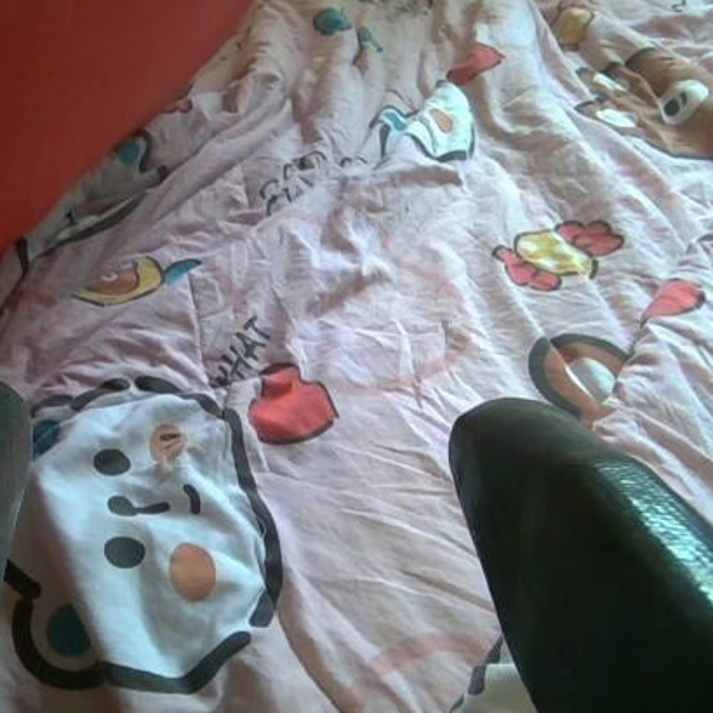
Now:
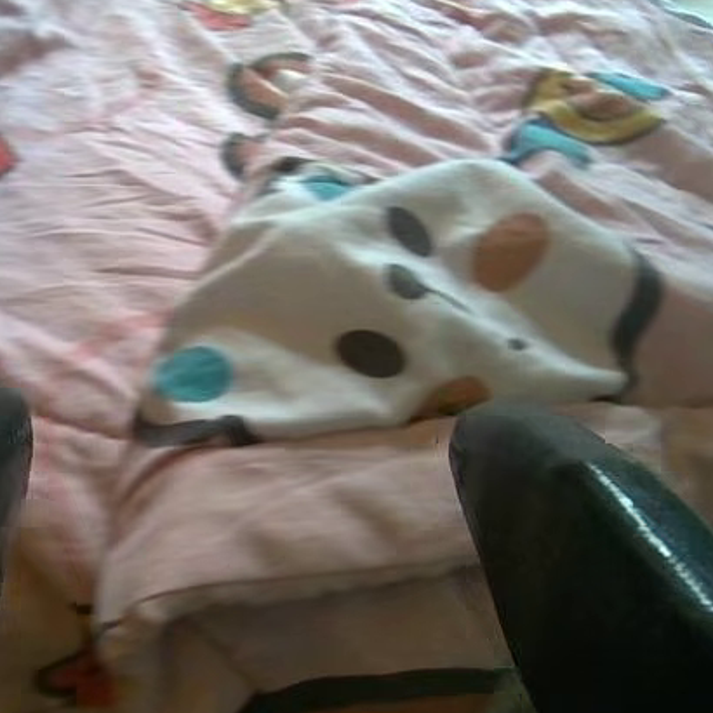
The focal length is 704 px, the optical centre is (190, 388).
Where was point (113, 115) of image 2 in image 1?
[422, 378]
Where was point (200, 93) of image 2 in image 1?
[503, 364]
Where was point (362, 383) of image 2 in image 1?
out of view
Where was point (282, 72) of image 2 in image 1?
[588, 361]
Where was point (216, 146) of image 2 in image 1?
hidden
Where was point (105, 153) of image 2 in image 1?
[413, 428]
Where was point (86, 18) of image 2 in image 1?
[402, 246]
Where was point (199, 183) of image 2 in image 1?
hidden
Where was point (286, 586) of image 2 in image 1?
out of view
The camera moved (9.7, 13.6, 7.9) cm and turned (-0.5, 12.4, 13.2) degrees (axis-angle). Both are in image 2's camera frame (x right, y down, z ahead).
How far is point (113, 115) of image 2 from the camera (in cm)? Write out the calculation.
Same point in image 1: (422, 378)
Lens distortion: small
Corrected for the turn = (422, 378) rotated by (0.5, -12.4, -13.2) degrees = (255, 339)
Shift in y = 339 - 115 = 224 px
Pixels from centre = 339 - 388 = -49 px
Depth = (focal length · move down - pixels from centre · move ahead) / shift = (704 · 13.6 - (-49) · 7.9) / 224 = (9574.4 - (-387.1)) / 224 = 9961.5 / 224 = 44.5 cm
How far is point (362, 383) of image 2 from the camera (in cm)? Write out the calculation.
Same point in image 1: out of view, so can't triangulate
Depth ≈ 24.9 cm
